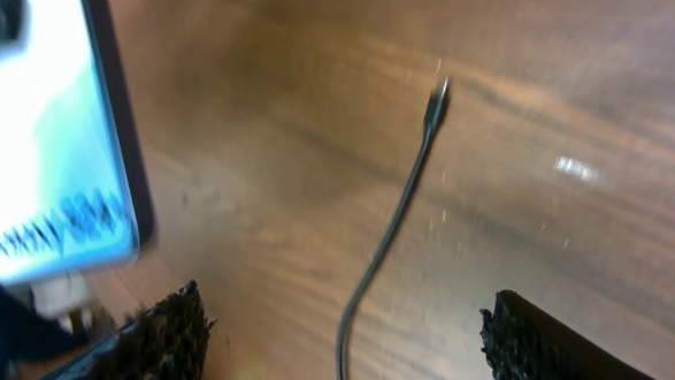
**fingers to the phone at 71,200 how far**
approx. 8.9 cm

